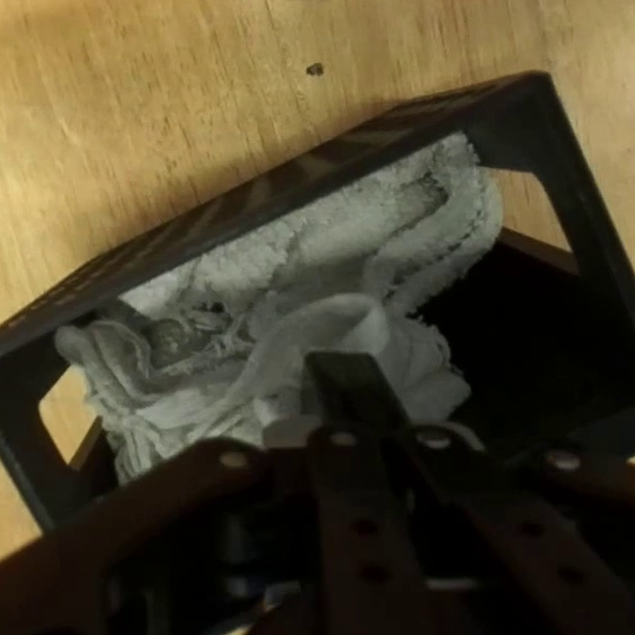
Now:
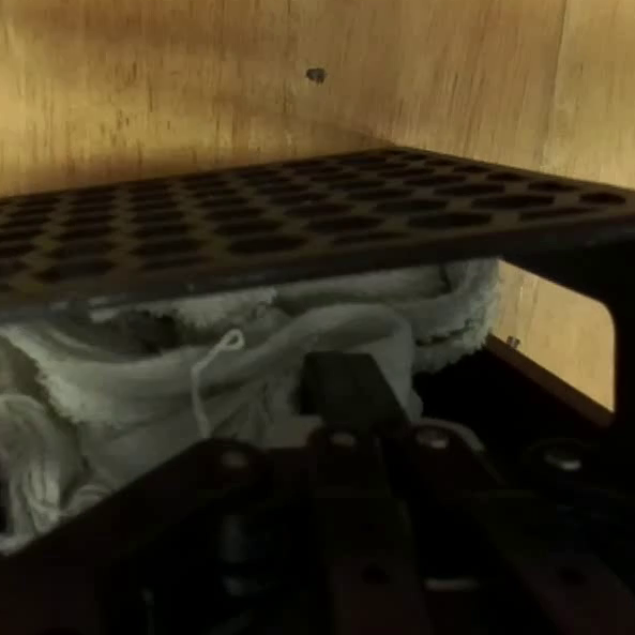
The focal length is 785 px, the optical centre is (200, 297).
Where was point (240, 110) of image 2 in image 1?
[261, 121]
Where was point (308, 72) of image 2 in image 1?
[308, 69]
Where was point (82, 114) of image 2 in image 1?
[138, 170]
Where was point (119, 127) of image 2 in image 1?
[170, 171]
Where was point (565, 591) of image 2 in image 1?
on the gripper
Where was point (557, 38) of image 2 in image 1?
out of view
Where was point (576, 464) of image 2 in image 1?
on the gripper
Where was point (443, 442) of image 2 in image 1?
on the gripper
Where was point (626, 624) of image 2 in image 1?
on the gripper
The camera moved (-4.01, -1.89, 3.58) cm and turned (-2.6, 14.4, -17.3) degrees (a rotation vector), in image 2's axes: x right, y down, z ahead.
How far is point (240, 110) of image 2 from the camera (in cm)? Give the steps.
In image 1: (261, 121)
Lens distortion: small
Corrected for the turn = (261, 121) rotated by (2.6, -14.4, 17.3) degrees = (121, 80)
Parallax in x = 121 - 240 = -119 px
Pixels from centre = 121 - 200 = -79 px
Depth = (focal length · move right - pixels from centre · move ahead) / parallax = (785 · (-4.01) - (-79) · 3.58) / (-119) = (-3147.85 - (-282.82)) / (-119) = -2865.03 / (-119) = 24.1 cm
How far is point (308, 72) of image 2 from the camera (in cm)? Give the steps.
In image 1: (308, 69)
Lens distortion: small
Corrected for the turn = (308, 69) rotated by (2.6, -14.4, 17.3) degrees = (181, 47)
Parallax in x = 181 - 308 = -127 px
Pixels from centre = 181 - 200 = -19 px
Depth = (focal length · move right - pixels from centre · move ahead) / parallax = (785 · (-4.01) - (-19) · 3.58) / (-127) = (-3147.85 - (-68.02)) / (-127) = -3079.83 / (-127) = 24.3 cm
